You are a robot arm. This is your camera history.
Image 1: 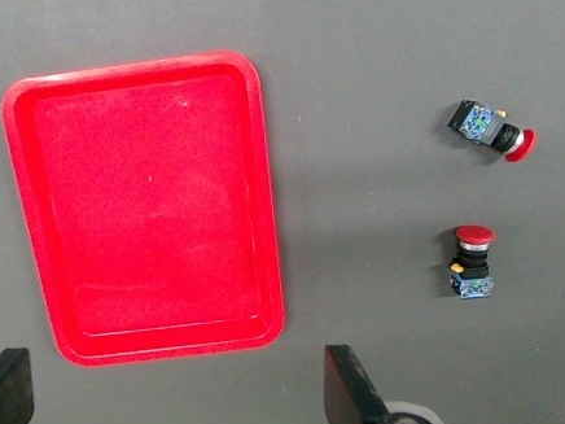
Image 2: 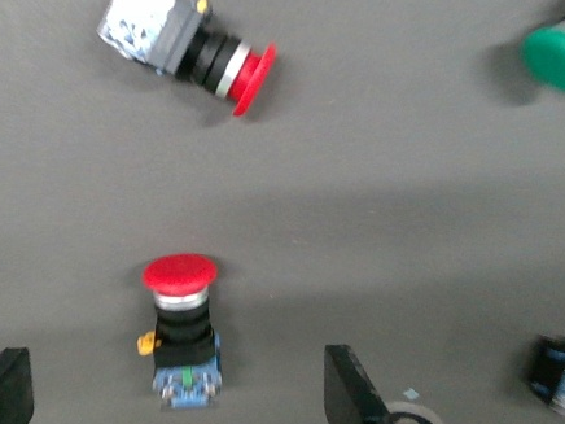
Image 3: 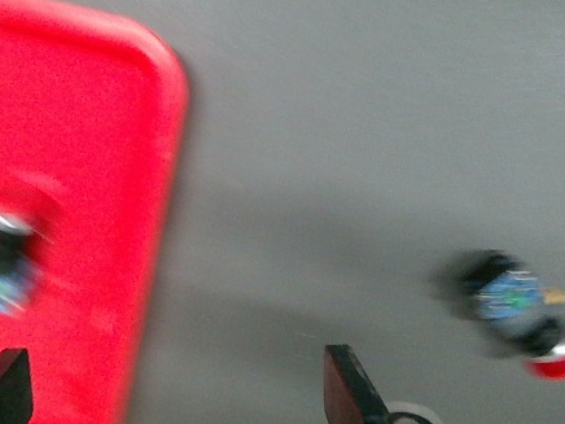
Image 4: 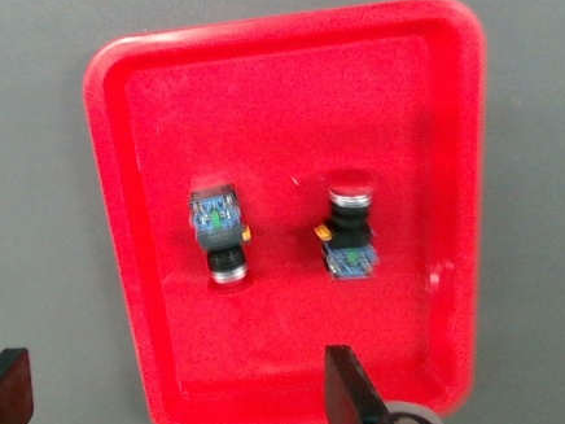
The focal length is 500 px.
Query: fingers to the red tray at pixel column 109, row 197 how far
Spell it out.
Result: eight inches
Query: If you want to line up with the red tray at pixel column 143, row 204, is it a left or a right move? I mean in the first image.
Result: left
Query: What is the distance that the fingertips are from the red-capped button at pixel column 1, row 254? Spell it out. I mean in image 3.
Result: eight inches
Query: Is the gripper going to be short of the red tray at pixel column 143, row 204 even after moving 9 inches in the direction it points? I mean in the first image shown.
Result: yes
